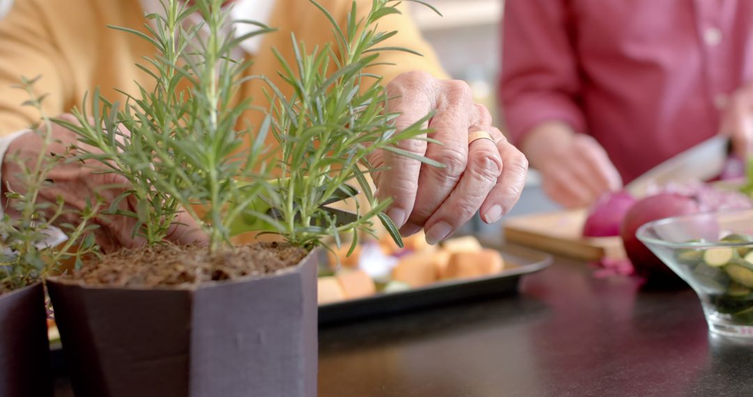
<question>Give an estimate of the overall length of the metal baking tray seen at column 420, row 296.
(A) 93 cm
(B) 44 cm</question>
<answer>B</answer>
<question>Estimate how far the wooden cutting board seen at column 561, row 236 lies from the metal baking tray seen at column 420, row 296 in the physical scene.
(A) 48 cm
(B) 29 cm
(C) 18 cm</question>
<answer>B</answer>
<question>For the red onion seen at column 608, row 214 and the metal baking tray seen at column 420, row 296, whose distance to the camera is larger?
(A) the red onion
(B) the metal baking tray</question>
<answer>A</answer>
